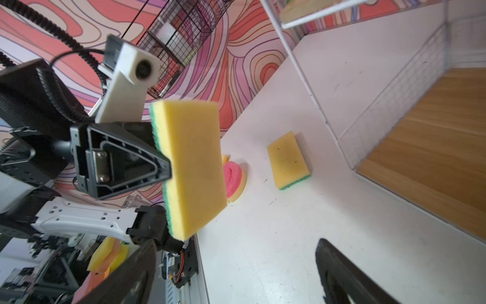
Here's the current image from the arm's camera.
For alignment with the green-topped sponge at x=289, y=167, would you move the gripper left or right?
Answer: right
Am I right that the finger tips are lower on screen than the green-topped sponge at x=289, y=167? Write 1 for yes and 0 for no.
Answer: 1
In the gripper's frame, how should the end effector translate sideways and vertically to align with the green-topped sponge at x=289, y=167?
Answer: 109 mm right and 94 mm down
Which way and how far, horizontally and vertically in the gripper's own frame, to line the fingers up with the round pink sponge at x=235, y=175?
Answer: 2 mm left and 156 mm down
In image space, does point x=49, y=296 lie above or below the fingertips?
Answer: below
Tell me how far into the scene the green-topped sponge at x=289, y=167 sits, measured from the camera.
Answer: roughly 347 mm
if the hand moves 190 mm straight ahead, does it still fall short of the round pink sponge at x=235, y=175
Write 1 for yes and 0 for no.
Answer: 1
